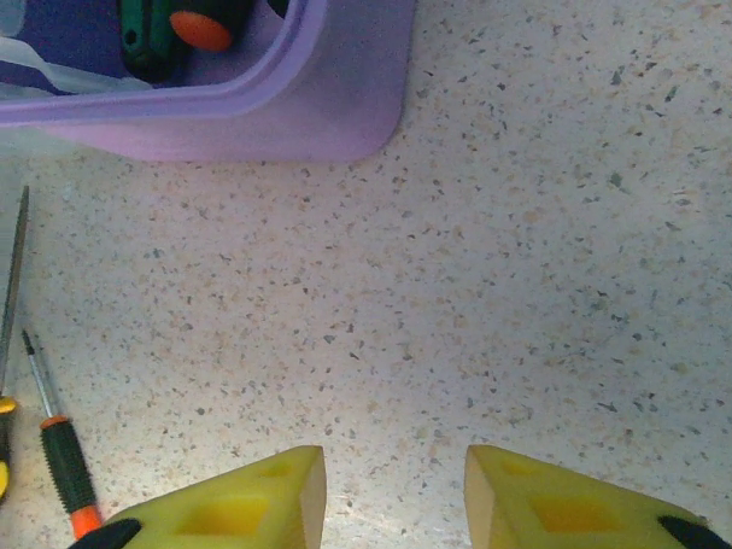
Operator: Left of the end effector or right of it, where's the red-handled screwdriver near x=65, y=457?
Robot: left
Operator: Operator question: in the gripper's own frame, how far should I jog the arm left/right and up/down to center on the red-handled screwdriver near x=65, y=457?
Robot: 154 millimeters left, 95 millimeters down.
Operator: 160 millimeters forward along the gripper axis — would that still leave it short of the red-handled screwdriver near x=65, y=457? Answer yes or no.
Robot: No.
